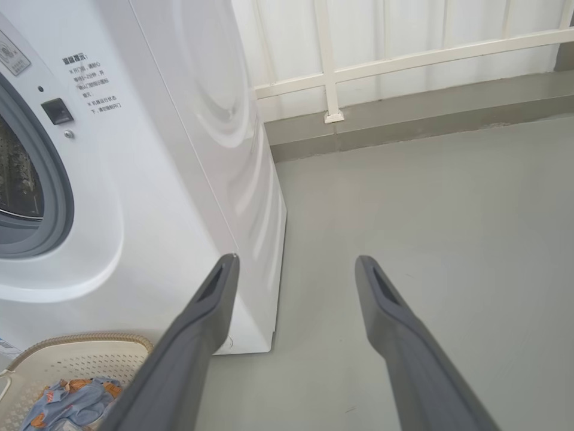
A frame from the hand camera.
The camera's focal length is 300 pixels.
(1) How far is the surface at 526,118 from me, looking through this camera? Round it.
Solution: 0.87 meters
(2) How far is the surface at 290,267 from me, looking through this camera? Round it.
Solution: 0.65 meters
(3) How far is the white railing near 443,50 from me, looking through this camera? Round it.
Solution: 0.89 meters
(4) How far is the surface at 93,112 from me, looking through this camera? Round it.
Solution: 0.25 meters
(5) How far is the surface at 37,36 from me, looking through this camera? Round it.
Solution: 0.22 meters
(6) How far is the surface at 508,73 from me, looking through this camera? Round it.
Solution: 1.00 meters
